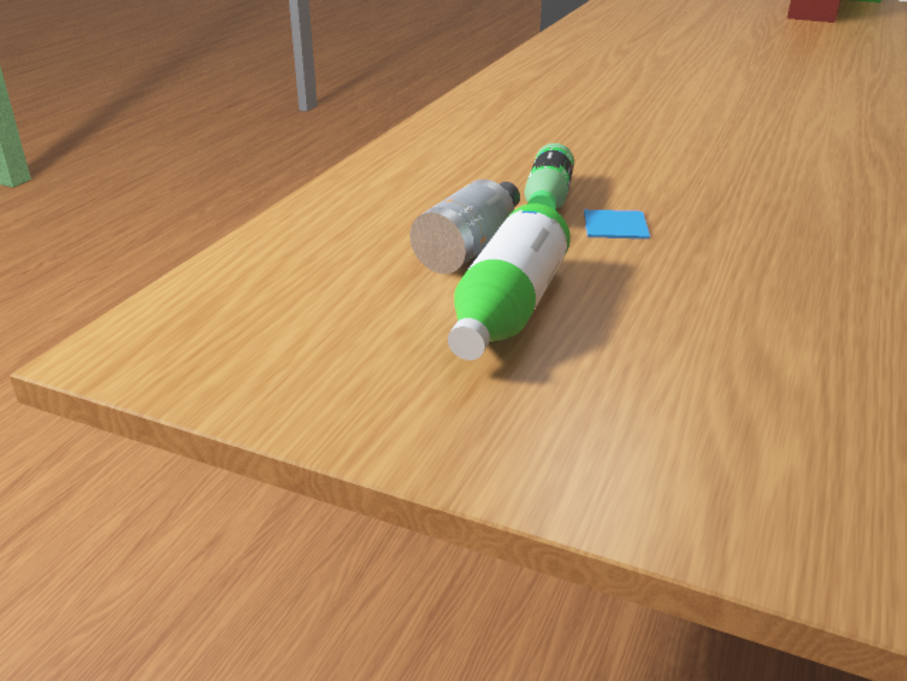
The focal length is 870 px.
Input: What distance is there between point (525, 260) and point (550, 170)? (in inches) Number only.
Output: 9.7
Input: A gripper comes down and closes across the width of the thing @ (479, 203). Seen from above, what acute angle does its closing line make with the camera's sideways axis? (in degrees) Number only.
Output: 32
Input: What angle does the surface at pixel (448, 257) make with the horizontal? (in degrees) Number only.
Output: 90
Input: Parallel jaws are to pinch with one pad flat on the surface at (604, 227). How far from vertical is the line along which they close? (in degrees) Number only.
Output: 1
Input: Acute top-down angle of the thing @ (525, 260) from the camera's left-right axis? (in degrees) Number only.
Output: 70
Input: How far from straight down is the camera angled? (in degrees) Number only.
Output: 58
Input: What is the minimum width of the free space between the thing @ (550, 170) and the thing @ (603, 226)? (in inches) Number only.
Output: 0.9
